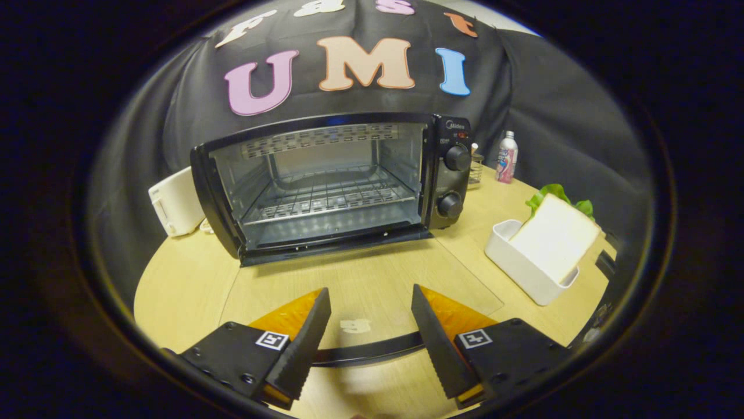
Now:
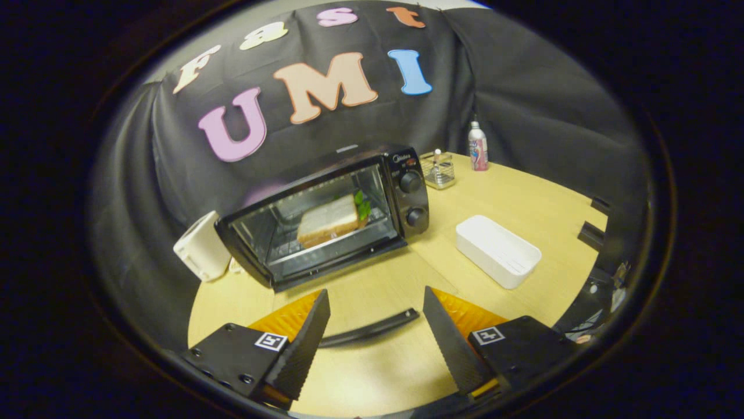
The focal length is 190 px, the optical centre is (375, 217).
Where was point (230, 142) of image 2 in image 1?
[249, 96]
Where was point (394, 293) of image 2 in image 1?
[406, 296]
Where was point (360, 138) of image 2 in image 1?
hidden
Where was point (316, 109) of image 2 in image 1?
[349, 81]
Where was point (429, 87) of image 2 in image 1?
[467, 91]
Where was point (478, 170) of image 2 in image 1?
[501, 182]
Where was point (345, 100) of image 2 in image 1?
[381, 80]
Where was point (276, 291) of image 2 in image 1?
[244, 263]
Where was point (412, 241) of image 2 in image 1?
[430, 235]
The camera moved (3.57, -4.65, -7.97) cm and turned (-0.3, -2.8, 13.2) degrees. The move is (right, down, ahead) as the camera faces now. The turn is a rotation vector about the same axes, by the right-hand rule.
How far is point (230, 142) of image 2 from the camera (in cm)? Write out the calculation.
Same point in image 1: (249, 96)
Lens distortion: too large to triangulate
Depth ≈ 51.6 cm
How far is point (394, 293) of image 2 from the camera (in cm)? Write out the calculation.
Same point in image 1: (406, 296)
Lens distortion: too large to triangulate
Depth ≈ 27.1 cm
